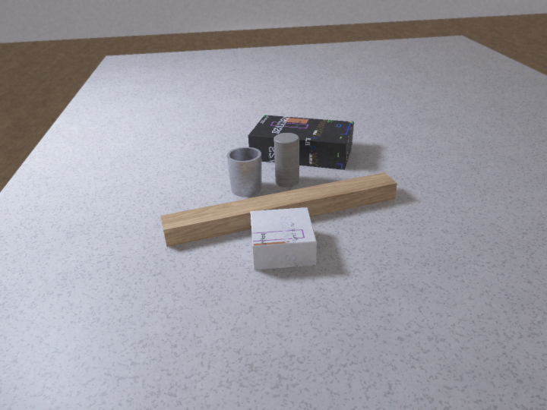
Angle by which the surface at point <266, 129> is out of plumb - 90°
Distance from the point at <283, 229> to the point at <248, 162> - 5.2in
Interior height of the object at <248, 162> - 1.8in
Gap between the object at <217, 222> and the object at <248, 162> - 1.6in
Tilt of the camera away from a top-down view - 58°
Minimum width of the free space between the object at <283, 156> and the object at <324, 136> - 1.4in
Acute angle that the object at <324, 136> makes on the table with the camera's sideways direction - 16°
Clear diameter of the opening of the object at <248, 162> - 1.5in
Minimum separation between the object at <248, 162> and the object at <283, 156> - 0.8in
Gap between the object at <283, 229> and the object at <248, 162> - 3.3in
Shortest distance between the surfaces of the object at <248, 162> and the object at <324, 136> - 2.5in
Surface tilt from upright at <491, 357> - 90°
